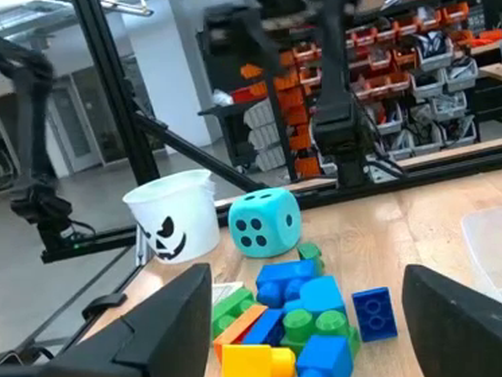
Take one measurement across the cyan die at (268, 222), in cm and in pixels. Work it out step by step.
Real size ≈ 10.5 cm
Endpoints: (229, 222), (300, 222)
Size in pixels = 300 - 229 = 71 px
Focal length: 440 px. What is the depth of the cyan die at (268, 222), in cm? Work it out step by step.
Distance = focal length · real size / size in pixels = 440 · 10.5 / 71 = 65.1 cm
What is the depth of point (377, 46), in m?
2.307
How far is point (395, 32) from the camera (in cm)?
222.2
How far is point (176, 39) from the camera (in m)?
5.035
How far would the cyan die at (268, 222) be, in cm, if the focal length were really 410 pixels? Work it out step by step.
Distance = focal length · real size / size in pixels = 410 · 10.5 / 71 = 60.6 cm
